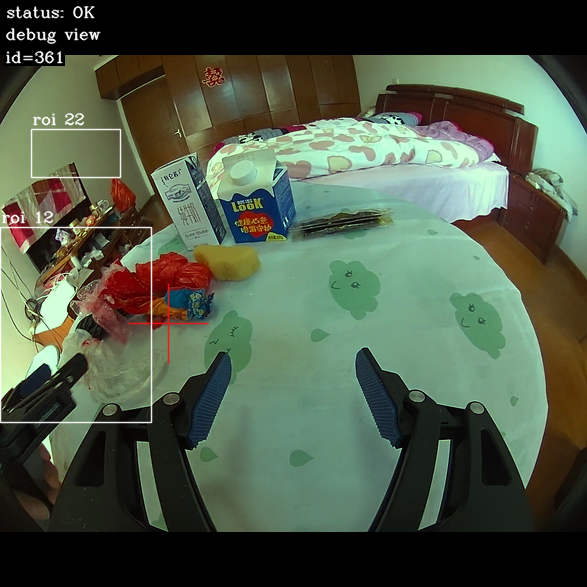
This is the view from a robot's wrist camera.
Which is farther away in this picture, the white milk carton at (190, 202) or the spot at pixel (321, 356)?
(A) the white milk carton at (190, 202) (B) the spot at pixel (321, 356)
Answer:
A
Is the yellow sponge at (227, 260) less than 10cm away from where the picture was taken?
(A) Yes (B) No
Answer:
B
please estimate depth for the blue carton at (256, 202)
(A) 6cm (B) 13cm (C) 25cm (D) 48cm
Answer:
C
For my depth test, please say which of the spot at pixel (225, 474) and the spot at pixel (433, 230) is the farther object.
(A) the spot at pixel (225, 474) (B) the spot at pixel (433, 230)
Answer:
B
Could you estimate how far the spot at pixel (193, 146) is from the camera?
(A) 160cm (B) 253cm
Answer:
B
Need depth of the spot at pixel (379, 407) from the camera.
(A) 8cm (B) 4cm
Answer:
A
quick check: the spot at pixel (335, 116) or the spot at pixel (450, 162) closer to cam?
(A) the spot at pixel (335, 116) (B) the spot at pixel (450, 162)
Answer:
B
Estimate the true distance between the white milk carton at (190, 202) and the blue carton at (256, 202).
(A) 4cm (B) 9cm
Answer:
B
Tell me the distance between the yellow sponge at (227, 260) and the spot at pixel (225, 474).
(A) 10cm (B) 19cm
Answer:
B
